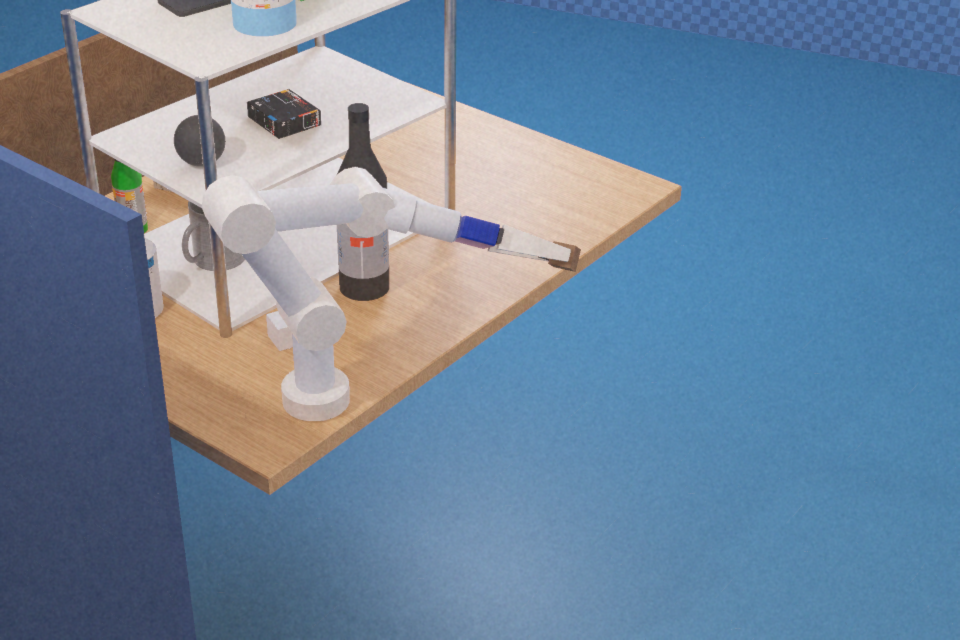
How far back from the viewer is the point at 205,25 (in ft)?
7.026

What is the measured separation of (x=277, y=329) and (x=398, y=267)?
0.277 m

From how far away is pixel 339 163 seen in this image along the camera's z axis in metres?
2.645

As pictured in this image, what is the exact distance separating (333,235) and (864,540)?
123.6cm

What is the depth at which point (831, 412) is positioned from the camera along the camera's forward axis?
3304mm

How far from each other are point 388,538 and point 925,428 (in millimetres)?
1168

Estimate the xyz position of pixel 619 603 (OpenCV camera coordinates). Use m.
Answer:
(0.255, 0.517, 2.829)

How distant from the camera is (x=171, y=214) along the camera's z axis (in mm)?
2510

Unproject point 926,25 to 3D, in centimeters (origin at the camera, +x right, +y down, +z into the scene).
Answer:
(133.2, -87.8, 462.3)

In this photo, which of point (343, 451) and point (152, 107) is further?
point (343, 451)

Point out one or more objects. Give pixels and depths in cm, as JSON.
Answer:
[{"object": "box", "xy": [284, 113], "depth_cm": 230.3}]

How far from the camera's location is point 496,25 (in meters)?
4.929

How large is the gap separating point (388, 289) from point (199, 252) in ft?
0.965

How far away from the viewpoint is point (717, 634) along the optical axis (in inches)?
109.01

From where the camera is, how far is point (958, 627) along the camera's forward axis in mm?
2791

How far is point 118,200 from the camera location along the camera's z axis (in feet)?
7.931

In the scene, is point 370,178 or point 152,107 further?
point 152,107
